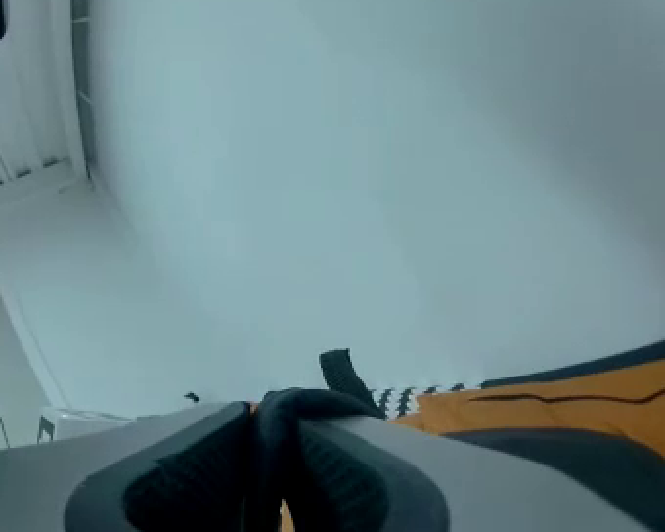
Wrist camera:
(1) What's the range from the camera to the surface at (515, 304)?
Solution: about 19.1 inches
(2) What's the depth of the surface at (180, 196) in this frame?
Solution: about 43.1 inches
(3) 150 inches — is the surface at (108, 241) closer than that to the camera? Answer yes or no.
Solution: yes
